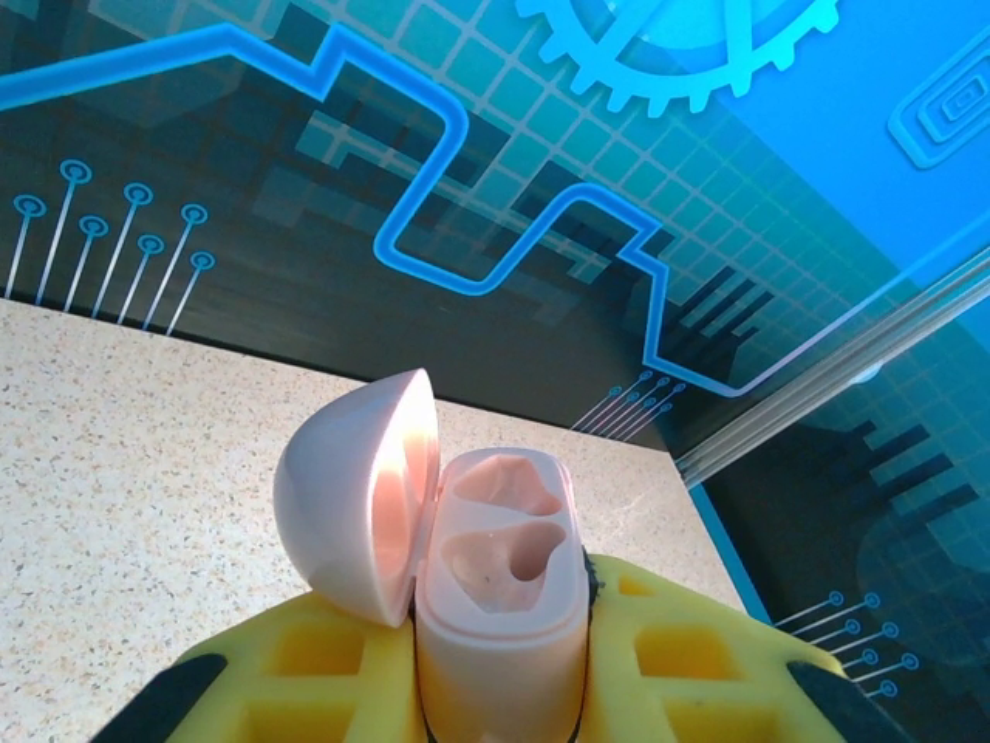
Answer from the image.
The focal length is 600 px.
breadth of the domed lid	20 mm
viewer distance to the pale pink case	75 mm
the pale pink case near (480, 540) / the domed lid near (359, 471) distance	19 mm
